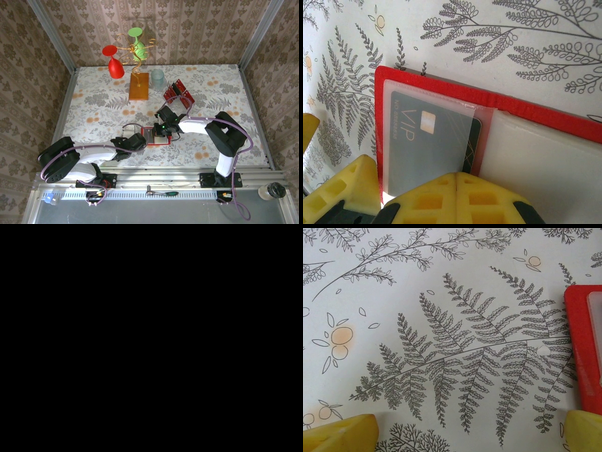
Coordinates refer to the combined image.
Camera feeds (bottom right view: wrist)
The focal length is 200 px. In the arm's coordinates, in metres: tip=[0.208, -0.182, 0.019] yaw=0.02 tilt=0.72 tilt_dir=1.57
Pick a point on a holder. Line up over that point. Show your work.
Holder: at (579, 354)
Spot straight below the gripper: (470, 421)
Offset right in the picture ≈ 0.058 m
Offset up in the picture ≈ 0.032 m
Picture right, in the arm's axes = (cos(yaw), sin(yaw)) = (cos(0.02), sin(0.02)) = (1.000, 0.020)
Picture up, in the arm's axes = (-sin(yaw), cos(yaw)) = (-0.020, 1.000)
Move = offset right × picture right + offset up × picture up = 0.058 × (1.000, 0.020) + 0.032 × (-0.020, 1.000) = (0.057, 0.033) m
New position = tip + move = (0.208, -0.182) + (0.057, 0.033) = (0.265, -0.149) m
Length of the move = √(0.057² + 0.033²) = 0.066 m
Lined up to begin with (within 0.02 m)? 0.066 ≥ 0.02, so no
